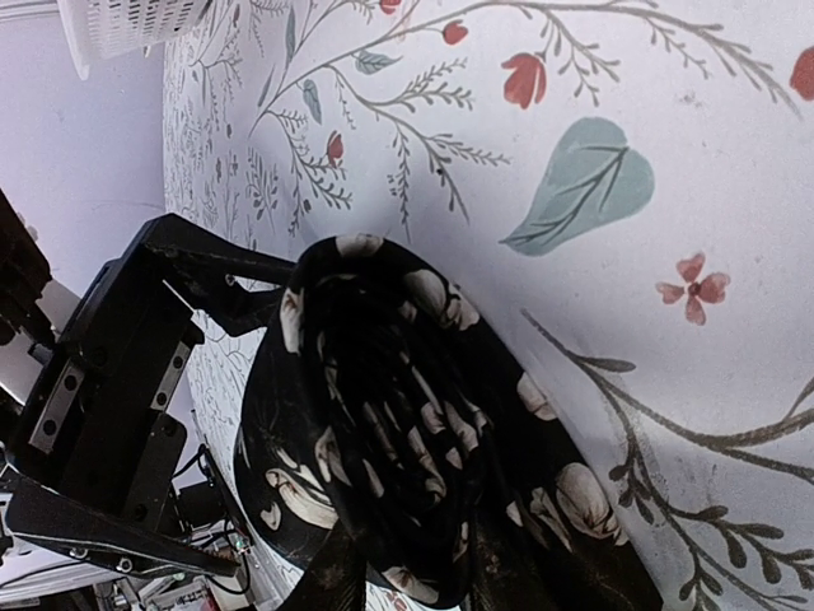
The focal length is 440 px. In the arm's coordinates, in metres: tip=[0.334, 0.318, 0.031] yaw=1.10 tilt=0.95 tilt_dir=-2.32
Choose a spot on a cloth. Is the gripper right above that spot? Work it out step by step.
Cloth: at (394, 420)
Where the gripper would land: (480, 490)
Offset right in the image ≈ -0.008 m
Offset up in the image ≈ 0.025 m
Image right, in the arm's axes = (cos(yaw), sin(yaw)) = (cos(1.10), sin(1.10)) = (0.454, 0.891)
Image up, in the arm's axes = (-sin(yaw), cos(yaw)) = (-0.891, 0.454)
Move = offset right × image right + offset up × image up = -0.008 × (0.454, 0.891) + 0.025 × (-0.891, 0.454) = (-0.026, 0.004) m
Target = tip + move = (0.334, 0.318) + (-0.026, 0.004) = (0.308, 0.322) m
Distance to move = √((-0.026)² + 0.004²) = 0.026 m
Lined up (within 0.02 m)? 0.026 ≥ 0.02, so no
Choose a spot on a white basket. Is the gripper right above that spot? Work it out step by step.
White basket: at (103, 28)
Where the gripper would land: (480, 490)
Offset right in the image ≈ -0.255 m
Offset up in the image ≈ 0.217 m
Image right, in the arm's axes = (cos(yaw), sin(yaw)) = (cos(1.10), sin(1.10)) = (0.454, 0.891)
Image up, in the arm's axes = (-sin(yaw), cos(yaw)) = (-0.891, 0.454)
Move = offset right × image right + offset up × image up = -0.255 × (0.454, 0.891) + 0.217 × (-0.891, 0.454) = (-0.309, -0.129) m
Target = tip + move = (0.334, 0.318) + (-0.309, -0.129) = (0.025, 0.189) m
Distance to move = √((-0.309)² + (-0.129)²) = 0.335 m
Lined up (within 0.02 m)? 0.335 ≥ 0.02, so no
